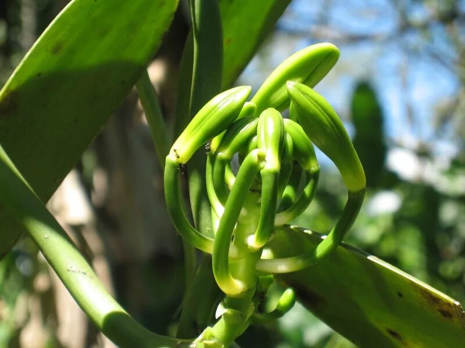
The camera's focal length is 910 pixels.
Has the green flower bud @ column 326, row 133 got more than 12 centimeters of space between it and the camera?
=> Yep.
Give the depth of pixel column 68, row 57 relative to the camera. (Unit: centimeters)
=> Around 31 centimeters.
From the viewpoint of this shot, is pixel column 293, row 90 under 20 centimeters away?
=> Nope.
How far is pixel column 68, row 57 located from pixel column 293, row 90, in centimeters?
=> Around 10 centimeters.
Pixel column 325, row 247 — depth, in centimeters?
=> Around 25 centimeters.
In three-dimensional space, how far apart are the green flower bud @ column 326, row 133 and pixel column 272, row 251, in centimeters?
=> Around 6 centimeters.
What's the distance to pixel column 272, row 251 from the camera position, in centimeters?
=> Around 28 centimeters.
